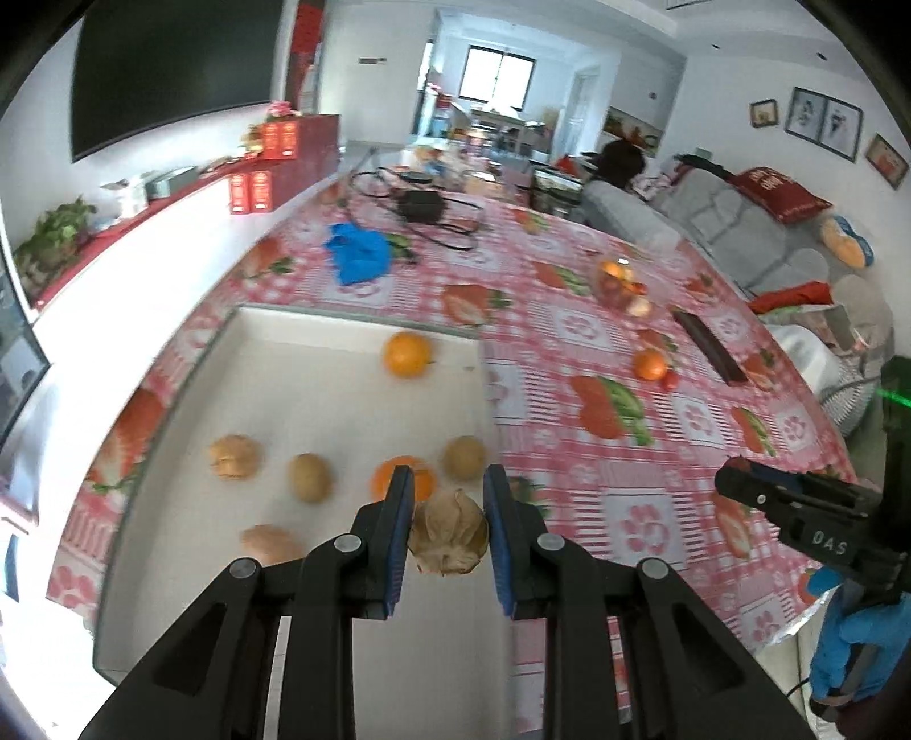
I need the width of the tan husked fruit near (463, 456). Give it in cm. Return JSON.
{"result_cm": 2.6}
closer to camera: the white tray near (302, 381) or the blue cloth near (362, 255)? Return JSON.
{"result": "white tray"}
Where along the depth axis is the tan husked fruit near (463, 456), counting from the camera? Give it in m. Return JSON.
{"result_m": 0.209}
